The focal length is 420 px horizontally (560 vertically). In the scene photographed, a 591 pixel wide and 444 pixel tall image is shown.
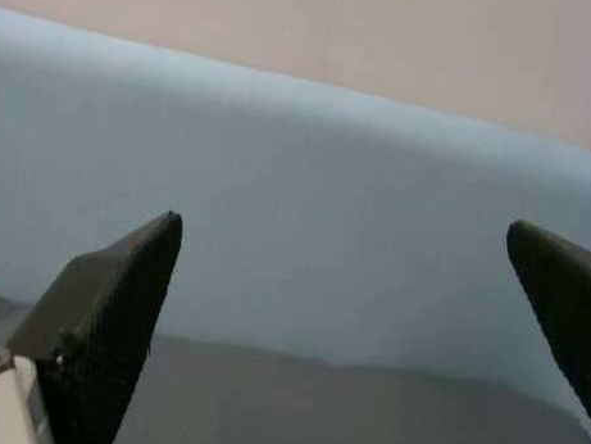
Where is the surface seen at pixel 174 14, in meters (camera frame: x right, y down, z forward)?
(-0.206, -0.265, 0.723)

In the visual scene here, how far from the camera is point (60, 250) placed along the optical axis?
2.513 feet

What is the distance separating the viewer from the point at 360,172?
69.0 centimetres

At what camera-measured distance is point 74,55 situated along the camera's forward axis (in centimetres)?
66.9

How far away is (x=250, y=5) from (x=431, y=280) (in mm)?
482

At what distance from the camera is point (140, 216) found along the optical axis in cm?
72.3

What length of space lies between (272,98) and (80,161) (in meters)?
0.340

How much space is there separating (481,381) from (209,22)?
2.330 feet

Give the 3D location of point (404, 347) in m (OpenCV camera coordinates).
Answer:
(0.208, 0.178, 0.783)

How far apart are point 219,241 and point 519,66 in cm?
59.4

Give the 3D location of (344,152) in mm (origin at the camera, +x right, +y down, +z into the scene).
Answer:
(80, -86, 682)

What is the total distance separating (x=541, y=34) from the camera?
0.727m

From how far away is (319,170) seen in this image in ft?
2.267

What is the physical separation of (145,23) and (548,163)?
28.52 inches

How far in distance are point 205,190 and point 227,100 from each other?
123 mm

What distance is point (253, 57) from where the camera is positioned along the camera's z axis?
737 millimetres

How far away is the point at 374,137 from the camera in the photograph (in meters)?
0.679

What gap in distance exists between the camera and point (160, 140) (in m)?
0.701
